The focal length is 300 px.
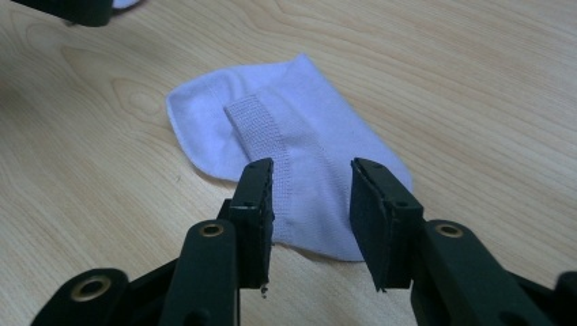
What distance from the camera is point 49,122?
16.7cm

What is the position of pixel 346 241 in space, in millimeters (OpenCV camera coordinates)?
(25, 33, 125)

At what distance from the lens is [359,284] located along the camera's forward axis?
0.120 metres

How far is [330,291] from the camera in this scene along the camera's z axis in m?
0.119

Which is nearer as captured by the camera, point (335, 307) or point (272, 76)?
point (335, 307)

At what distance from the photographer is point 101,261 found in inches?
5.01

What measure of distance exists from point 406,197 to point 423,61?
0.466 feet

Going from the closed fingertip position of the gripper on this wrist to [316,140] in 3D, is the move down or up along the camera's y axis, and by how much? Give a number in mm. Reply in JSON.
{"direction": "up", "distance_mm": 20}

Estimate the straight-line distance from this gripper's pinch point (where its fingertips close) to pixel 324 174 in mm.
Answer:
29

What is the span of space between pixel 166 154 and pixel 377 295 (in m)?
0.121

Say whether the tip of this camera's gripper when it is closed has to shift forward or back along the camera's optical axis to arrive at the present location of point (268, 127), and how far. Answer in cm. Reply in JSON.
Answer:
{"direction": "forward", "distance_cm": 2.6}

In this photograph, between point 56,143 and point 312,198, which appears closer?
point 312,198

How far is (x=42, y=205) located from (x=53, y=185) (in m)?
0.011

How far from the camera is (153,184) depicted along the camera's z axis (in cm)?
14.6

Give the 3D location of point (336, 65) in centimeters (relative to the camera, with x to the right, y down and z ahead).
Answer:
(3.1, -6.1, 18.3)

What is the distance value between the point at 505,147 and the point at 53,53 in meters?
0.281

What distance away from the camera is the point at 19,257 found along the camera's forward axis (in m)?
0.129

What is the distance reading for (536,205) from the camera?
0.134 metres

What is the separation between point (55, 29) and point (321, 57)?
192mm

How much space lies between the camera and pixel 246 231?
0.238ft

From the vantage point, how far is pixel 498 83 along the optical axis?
0.566 feet

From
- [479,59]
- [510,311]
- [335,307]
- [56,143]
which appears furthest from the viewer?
[479,59]

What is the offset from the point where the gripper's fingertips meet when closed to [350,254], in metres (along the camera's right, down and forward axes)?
(0.017, 0.030, 0.011)

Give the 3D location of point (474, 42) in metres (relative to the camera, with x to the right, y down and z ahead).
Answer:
(0.122, -0.079, 0.190)

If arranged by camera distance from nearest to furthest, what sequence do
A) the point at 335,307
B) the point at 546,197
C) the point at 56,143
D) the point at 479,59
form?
the point at 335,307, the point at 546,197, the point at 56,143, the point at 479,59

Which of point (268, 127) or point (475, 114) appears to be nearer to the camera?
point (268, 127)

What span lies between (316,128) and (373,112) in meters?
0.039
